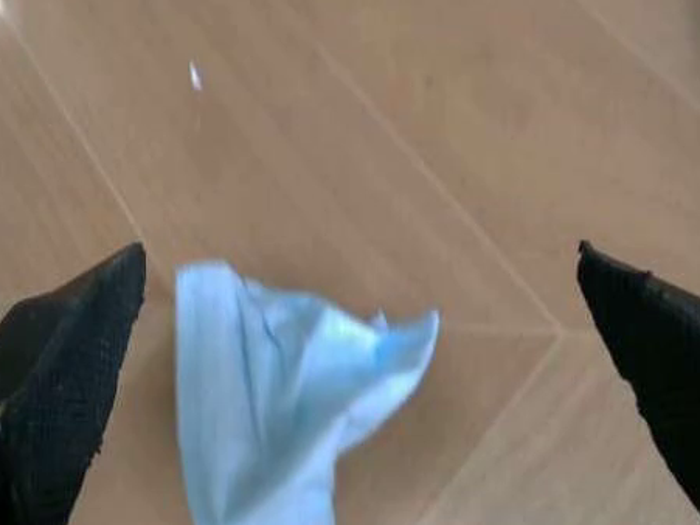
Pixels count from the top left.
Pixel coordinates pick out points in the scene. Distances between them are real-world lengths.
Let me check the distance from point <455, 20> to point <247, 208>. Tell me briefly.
I'd say 16.5 cm.
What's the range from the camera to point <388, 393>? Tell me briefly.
It's 22.0 cm away.
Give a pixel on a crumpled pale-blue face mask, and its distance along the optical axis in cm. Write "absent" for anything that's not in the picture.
<273, 410>, 21.6 cm
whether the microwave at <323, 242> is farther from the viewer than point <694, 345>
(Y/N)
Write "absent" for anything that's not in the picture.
absent
